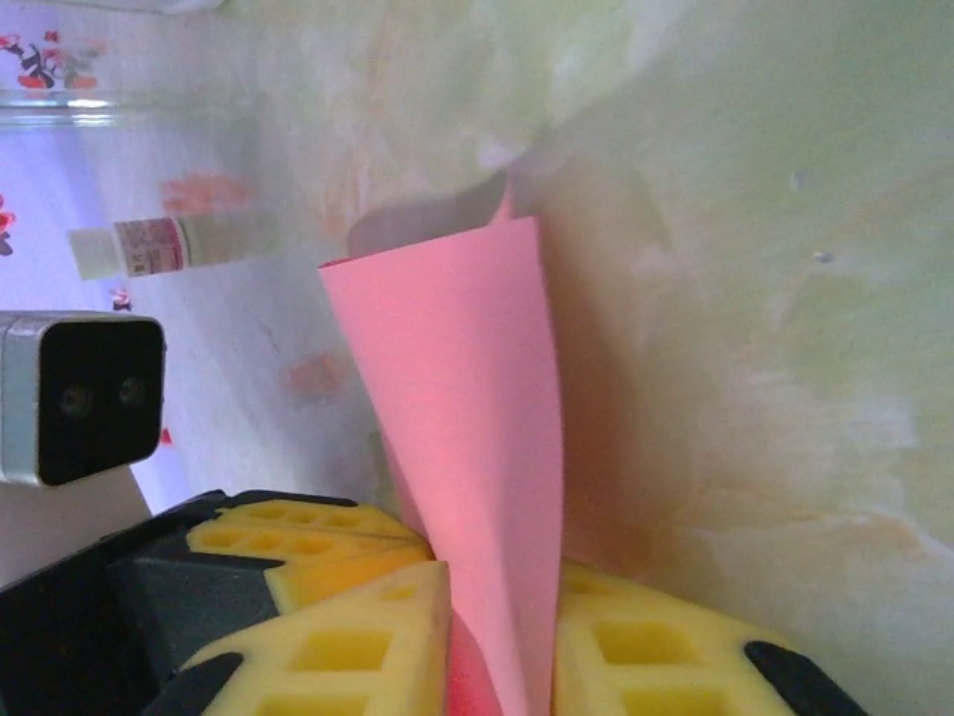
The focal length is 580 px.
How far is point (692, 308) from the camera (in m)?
0.07
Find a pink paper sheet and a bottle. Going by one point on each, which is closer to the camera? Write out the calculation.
Pink paper sheet: at (444, 316), depth ≈ 9.9 cm
Bottle: at (146, 246), depth ≈ 29.2 cm
Comparison: 9.9 < 29.2
Answer: pink paper sheet
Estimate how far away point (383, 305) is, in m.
0.11
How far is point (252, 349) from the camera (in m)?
0.25
